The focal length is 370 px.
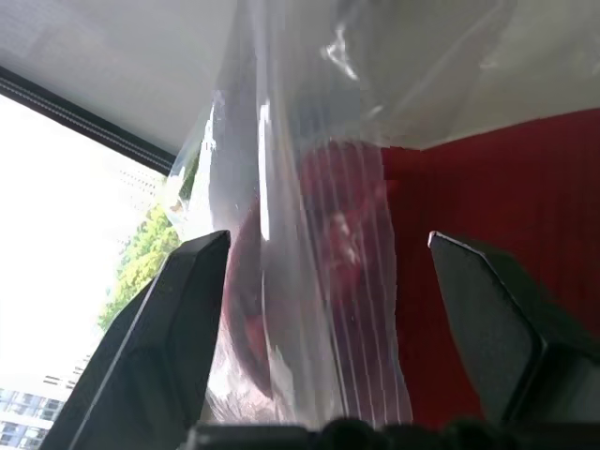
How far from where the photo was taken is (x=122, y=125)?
71.2cm

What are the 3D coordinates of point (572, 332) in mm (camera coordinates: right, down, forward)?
(49, 19, 64)

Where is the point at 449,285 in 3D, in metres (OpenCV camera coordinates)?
(0.040, 0.016, 0.097)

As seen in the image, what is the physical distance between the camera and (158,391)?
0.218 ft

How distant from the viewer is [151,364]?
64mm

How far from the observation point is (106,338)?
65 millimetres

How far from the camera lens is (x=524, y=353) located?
66 millimetres

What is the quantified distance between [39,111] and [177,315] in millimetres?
809

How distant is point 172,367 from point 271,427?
0.023 meters

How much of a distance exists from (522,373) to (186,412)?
0.065 meters

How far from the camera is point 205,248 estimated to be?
85mm

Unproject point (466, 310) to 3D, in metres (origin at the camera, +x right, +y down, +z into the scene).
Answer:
(0.040, 0.021, 0.087)

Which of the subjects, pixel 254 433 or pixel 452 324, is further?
pixel 452 324

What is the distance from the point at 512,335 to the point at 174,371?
2.51 inches

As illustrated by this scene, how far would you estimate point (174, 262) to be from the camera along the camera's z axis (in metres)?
0.079

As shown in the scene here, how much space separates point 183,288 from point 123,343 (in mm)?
14

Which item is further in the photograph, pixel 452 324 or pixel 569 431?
pixel 452 324

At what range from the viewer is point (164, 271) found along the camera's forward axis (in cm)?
7.7

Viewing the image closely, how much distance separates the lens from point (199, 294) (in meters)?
0.078

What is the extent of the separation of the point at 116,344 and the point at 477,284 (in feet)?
0.244
